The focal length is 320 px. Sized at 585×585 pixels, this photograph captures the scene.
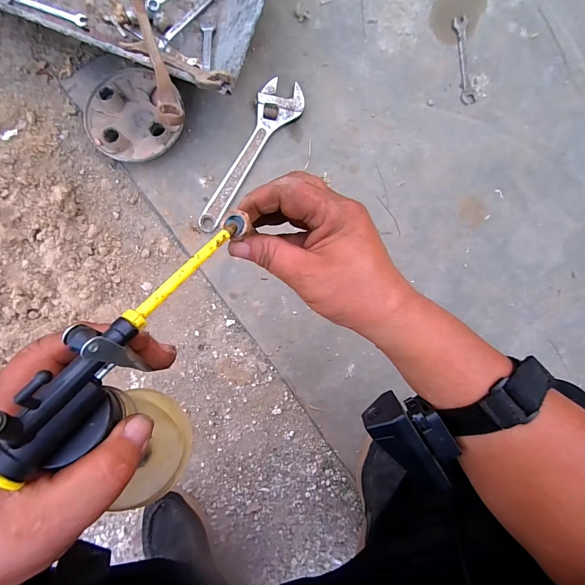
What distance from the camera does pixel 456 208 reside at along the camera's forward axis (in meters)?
0.601

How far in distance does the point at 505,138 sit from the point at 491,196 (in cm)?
11.5

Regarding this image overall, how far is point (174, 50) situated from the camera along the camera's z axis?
0.527 meters

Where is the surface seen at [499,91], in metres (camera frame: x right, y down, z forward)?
(0.395, -0.382, 0.609)

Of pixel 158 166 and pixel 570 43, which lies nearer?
pixel 158 166

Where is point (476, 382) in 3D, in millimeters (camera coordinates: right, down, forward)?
(115, 56, 198)

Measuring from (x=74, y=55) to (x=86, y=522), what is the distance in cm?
66.2

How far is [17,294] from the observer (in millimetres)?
521

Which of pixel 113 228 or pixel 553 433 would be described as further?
pixel 113 228

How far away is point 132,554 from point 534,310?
2.822ft

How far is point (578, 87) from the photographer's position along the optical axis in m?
0.633

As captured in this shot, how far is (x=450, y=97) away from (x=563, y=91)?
0.241m

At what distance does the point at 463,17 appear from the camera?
58.8cm

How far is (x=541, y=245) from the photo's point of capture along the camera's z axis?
2.064 feet

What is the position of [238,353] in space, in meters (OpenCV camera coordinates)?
(-0.095, 0.109, 0.570)

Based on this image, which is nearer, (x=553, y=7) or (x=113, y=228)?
(x=113, y=228)

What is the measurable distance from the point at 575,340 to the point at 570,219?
0.241 m

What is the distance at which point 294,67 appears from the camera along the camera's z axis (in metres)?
0.556

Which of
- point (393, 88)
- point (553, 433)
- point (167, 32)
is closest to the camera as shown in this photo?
point (553, 433)

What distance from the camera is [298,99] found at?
0.543m

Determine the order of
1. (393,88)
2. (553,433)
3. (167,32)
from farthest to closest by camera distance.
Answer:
(393,88) > (167,32) > (553,433)

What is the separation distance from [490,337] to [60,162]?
81.3 cm

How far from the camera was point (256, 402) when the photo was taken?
0.574 metres
